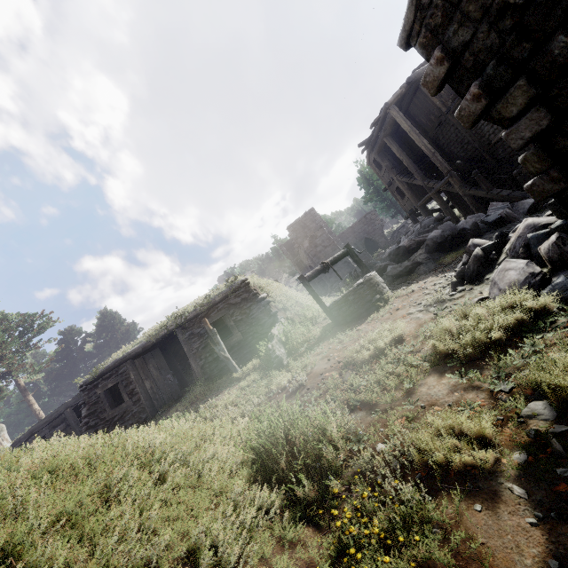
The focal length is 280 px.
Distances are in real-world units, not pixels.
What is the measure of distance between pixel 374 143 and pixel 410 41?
16.7 metres

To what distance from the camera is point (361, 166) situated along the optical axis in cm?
3903

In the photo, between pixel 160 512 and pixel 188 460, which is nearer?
pixel 160 512

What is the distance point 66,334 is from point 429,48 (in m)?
53.3

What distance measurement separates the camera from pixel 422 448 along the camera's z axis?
2.75 meters

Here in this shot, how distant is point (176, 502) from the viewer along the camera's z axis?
257cm

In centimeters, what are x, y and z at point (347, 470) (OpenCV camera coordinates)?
(69, 202, 308)

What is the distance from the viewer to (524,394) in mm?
2822

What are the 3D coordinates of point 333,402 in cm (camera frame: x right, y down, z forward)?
(77, 185, 444)

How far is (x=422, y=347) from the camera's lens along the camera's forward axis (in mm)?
4668

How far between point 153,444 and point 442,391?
11.1 feet

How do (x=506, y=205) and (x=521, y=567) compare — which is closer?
(x=521, y=567)

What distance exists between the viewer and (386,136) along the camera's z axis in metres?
18.5

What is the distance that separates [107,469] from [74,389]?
52.4m

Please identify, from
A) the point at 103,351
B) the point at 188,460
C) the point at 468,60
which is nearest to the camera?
the point at 188,460

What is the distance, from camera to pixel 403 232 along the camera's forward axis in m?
34.2

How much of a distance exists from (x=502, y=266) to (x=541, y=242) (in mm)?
780

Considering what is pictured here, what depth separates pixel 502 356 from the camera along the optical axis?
3.20 metres

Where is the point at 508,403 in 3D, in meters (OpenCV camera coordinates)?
(2.17, 1.16, 2.75)

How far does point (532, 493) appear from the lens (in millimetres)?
2035

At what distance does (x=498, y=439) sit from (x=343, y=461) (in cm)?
155

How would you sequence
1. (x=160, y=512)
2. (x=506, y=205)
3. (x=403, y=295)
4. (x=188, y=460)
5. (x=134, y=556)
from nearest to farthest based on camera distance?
(x=134, y=556) < (x=160, y=512) < (x=188, y=460) < (x=403, y=295) < (x=506, y=205)
